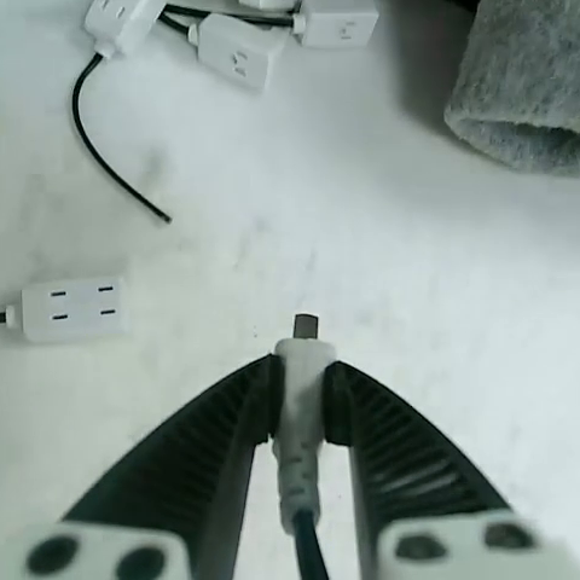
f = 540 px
1. Need to know the nearer one: the lone socket near column 73, row 307 or the white plug near column 300, row 405.
[1] the white plug [2] the lone socket
1
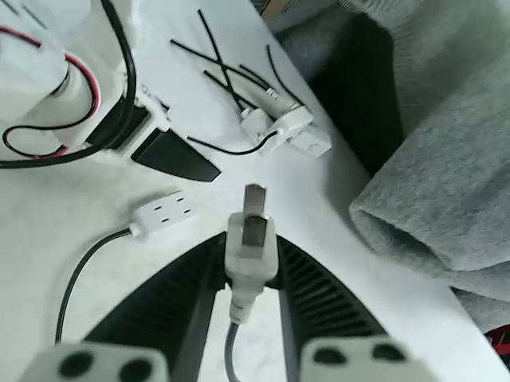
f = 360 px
2. Need to know the nearer one: the white outlet socket near column 163, row 210 or the white two-prong plug near column 251, row 239.
[1] the white outlet socket [2] the white two-prong plug
2
